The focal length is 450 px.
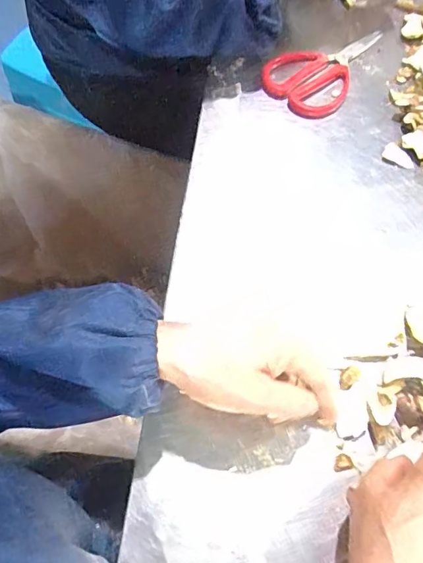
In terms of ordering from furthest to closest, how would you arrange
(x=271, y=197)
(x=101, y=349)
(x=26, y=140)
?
(x=26, y=140) > (x=271, y=197) > (x=101, y=349)

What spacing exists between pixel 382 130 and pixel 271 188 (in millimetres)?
132

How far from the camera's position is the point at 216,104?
49.5 centimetres

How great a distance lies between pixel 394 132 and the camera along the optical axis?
18.19 inches

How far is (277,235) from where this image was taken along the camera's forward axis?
0.435 m

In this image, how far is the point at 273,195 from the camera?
1.470ft

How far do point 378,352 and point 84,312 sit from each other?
0.225 meters

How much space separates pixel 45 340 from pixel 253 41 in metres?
0.403

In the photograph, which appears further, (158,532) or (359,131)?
(359,131)

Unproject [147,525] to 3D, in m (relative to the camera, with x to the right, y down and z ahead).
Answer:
(-0.043, 0.167, 0.310)

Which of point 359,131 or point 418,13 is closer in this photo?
point 359,131

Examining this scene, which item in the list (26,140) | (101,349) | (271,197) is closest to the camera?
(101,349)

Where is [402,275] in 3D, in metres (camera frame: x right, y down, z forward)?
(0.165, -0.005, 0.392)

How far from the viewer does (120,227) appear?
0.717 m

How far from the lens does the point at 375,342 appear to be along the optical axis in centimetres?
35.8

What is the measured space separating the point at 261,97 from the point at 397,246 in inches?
8.52

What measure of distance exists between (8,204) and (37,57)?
27.0cm

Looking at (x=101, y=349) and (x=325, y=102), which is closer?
(x=101, y=349)

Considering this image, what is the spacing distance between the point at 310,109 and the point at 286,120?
3.2cm

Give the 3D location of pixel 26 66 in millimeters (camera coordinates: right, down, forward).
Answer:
(-334, -389, 816)

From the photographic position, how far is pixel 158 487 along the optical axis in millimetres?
319

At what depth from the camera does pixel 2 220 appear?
77.6 cm

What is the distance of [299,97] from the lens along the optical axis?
0.486 metres
